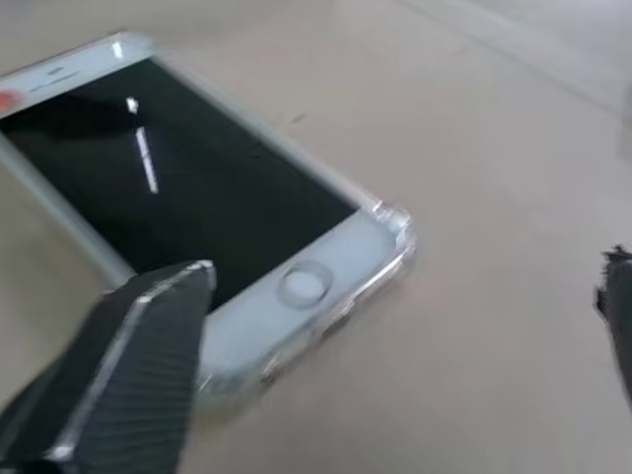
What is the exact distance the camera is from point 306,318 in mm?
126

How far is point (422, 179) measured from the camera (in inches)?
6.14

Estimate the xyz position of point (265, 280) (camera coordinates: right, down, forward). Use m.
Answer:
(-0.011, 0.010, 0.133)

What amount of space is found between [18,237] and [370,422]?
9.5cm

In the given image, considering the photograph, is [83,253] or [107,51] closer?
[83,253]

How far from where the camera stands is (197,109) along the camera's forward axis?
176 millimetres

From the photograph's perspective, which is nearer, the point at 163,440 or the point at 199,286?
the point at 163,440

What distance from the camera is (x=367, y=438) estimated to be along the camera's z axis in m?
0.106

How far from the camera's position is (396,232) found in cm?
14.2

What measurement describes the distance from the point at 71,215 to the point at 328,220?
63 mm

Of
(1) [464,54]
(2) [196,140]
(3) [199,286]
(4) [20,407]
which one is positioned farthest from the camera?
(1) [464,54]

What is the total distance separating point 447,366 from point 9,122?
0.458ft

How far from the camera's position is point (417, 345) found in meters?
0.121

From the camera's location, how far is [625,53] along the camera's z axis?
208 millimetres

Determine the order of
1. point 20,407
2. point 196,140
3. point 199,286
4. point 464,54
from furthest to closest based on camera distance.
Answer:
point 464,54 → point 196,140 → point 199,286 → point 20,407

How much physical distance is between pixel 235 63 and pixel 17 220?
0.087 meters

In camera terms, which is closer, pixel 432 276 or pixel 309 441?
pixel 309 441

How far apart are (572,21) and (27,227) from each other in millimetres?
202

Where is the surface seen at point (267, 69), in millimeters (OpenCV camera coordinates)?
(-16, -55, 196)

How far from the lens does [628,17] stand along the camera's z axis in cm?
22.6

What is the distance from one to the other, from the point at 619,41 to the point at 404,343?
163 mm

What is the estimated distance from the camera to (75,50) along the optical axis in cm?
19.8

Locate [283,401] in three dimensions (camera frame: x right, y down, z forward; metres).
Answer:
(-0.006, 0.031, 0.112)
